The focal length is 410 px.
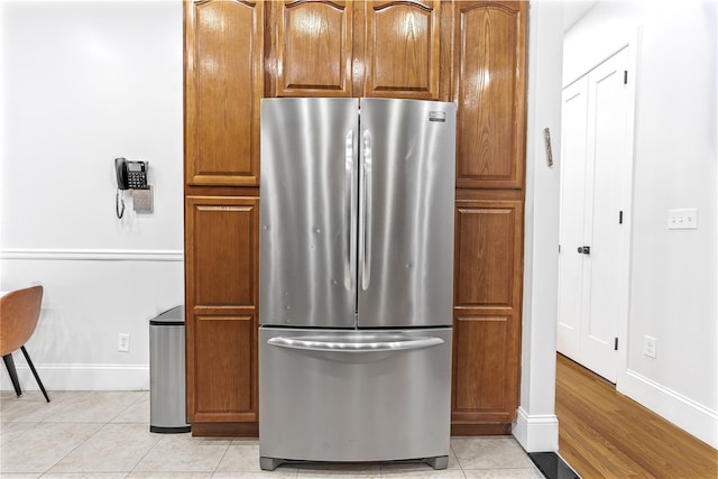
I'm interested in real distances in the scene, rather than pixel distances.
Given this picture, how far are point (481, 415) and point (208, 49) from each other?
7.86ft

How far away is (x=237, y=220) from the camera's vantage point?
7.04ft

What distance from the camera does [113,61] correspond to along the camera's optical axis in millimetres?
2818

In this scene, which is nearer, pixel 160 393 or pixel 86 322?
pixel 160 393

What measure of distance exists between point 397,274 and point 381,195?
0.37 metres

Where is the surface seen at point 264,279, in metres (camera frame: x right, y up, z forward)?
(-0.44, -0.19, 1.90)

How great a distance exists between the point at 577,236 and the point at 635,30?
158cm

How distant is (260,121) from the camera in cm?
193

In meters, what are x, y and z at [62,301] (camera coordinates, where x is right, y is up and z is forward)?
(-2.07, -0.43, 2.88)

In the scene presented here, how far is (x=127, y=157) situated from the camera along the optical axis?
9.34ft

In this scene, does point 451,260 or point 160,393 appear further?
point 160,393

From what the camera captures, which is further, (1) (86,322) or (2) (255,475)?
(1) (86,322)

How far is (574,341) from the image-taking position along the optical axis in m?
3.56

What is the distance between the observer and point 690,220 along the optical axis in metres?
2.34

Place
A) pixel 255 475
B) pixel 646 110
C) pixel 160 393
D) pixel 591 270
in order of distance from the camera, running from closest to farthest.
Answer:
pixel 255 475 → pixel 160 393 → pixel 646 110 → pixel 591 270

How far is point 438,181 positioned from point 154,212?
79.7 inches

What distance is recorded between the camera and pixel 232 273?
2.15 meters

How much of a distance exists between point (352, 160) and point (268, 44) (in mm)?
856

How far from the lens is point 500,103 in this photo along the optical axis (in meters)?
2.20

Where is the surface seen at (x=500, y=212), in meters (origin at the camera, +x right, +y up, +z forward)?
(0.76, 0.14, 2.20)

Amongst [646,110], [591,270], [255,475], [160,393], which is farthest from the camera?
[591,270]

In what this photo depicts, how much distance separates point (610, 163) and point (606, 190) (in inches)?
8.0

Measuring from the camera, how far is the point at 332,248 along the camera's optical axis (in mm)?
1888
